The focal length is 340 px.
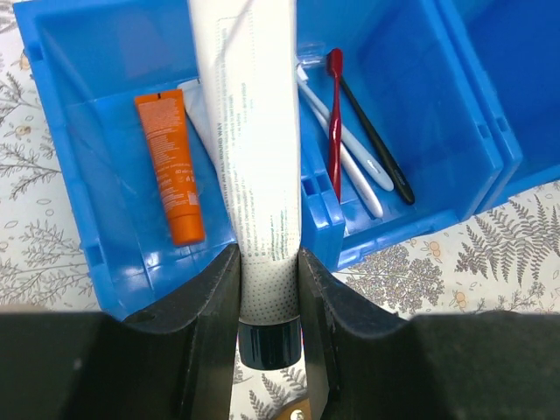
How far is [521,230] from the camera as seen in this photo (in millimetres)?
390

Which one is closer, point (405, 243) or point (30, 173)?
point (30, 173)

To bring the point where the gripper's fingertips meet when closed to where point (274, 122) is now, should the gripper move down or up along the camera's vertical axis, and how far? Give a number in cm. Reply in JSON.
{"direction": "up", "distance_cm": 5.2}

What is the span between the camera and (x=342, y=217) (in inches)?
9.18

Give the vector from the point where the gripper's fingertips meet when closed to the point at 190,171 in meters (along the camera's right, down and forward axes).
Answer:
(-0.073, -0.056, 0.159)

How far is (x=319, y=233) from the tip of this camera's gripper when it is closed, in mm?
89

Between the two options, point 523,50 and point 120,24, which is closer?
point 120,24

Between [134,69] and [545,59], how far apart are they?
1.338 ft

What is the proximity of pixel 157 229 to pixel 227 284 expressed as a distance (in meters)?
0.235

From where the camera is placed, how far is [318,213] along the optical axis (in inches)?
9.09

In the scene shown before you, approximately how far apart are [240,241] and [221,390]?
57mm

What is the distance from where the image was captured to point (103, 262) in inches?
7.93

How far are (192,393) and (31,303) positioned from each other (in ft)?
0.985

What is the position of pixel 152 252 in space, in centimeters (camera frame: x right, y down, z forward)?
(-10.9, 3.6, 31.1)

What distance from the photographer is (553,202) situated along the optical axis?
1.325 ft

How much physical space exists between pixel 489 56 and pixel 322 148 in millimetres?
243

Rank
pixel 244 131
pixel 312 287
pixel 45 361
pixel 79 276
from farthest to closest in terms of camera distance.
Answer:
pixel 79 276
pixel 244 131
pixel 312 287
pixel 45 361

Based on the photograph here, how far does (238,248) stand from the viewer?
13.4cm

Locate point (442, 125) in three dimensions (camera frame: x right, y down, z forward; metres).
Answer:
(0.150, -0.078, 0.302)

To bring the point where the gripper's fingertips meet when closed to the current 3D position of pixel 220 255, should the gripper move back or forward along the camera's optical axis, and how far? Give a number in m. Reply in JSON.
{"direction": "back", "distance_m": 0.023}

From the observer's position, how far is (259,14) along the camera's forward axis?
0.386 ft

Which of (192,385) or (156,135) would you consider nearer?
(192,385)

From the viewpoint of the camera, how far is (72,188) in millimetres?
205

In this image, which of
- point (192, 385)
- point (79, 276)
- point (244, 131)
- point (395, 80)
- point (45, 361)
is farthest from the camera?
point (395, 80)

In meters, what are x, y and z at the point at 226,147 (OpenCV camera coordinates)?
(-0.018, -0.025, 0.129)

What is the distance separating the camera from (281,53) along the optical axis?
125 millimetres

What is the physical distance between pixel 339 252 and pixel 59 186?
0.838 ft
